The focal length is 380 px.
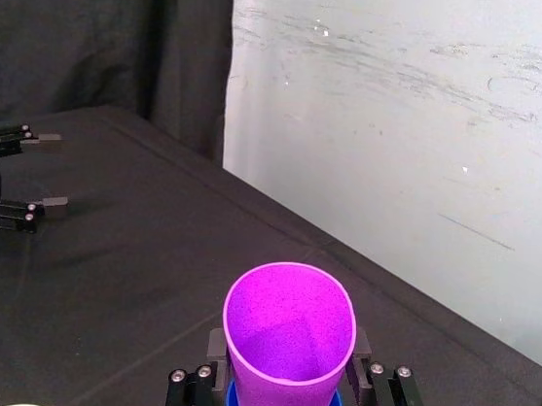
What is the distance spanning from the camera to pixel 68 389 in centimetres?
27.8

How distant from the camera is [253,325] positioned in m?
0.184

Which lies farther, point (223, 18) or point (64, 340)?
point (223, 18)

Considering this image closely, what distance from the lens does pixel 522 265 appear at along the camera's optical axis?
567 millimetres

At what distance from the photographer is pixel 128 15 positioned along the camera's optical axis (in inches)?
27.90

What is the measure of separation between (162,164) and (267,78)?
372 mm

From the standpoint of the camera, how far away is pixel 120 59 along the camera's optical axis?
739 mm

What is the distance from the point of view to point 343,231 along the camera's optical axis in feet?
2.671

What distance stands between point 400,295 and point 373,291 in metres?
0.028

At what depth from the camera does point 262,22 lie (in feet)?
2.681

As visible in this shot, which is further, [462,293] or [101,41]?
[101,41]

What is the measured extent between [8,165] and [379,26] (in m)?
0.608

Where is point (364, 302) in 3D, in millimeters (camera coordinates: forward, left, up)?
(386, -95, -101)

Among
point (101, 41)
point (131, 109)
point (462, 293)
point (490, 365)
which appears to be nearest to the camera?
point (490, 365)

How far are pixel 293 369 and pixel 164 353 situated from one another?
0.513 ft

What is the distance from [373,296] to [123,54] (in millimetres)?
644

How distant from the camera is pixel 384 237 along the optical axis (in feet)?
2.425

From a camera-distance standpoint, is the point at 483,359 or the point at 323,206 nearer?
the point at 483,359

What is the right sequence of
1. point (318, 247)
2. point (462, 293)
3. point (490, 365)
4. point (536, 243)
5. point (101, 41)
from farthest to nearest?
point (101, 41) > point (462, 293) > point (536, 243) > point (318, 247) > point (490, 365)

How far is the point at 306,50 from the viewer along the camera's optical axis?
2.472 feet

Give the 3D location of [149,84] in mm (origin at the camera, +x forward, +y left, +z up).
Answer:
(806, 255, 247)

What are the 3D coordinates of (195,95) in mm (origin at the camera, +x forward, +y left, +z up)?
(812, 160, 226)
